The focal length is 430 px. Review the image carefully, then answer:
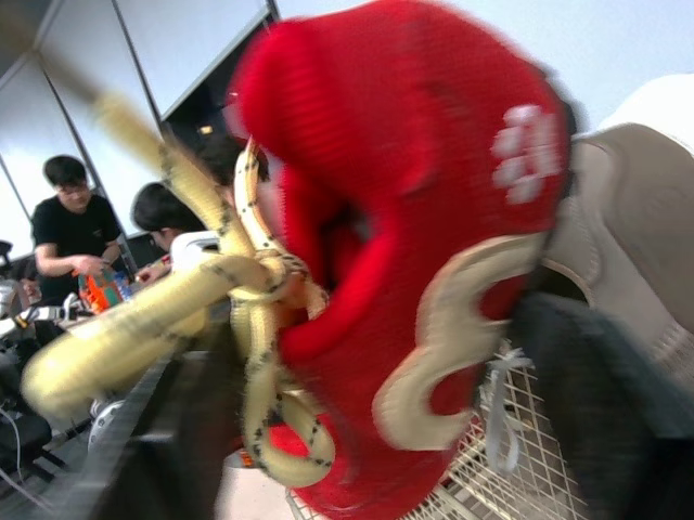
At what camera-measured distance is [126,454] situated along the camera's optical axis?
0.060 m

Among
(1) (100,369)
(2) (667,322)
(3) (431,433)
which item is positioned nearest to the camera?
(1) (100,369)

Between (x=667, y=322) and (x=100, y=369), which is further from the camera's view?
(x=667, y=322)

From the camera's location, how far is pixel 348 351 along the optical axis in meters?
0.085

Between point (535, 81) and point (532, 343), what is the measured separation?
0.172ft

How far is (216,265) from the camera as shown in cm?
7.6

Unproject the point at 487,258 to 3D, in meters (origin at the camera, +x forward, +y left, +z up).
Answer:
(0.086, -0.029, 0.001)

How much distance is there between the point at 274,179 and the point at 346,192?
15mm

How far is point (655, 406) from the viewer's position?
0.063 metres

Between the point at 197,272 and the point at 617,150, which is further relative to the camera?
the point at 617,150

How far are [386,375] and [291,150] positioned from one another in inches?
2.00

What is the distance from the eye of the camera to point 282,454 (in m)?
0.094

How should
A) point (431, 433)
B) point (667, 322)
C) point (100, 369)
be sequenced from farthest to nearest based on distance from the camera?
point (667, 322), point (431, 433), point (100, 369)

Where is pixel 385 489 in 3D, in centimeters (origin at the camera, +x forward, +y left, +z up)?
(11.2, -1.1, -6.0)

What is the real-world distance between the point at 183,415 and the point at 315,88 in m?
0.058

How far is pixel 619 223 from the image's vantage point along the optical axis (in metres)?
0.157

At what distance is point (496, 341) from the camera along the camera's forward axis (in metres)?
0.099

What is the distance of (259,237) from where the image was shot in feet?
0.278

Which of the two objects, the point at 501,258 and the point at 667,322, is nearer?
the point at 501,258

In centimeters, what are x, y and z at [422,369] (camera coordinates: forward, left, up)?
(9.3, -1.7, -2.4)

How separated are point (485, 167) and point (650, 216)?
11.7 cm

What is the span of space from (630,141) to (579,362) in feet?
0.426

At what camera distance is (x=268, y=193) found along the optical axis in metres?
0.086
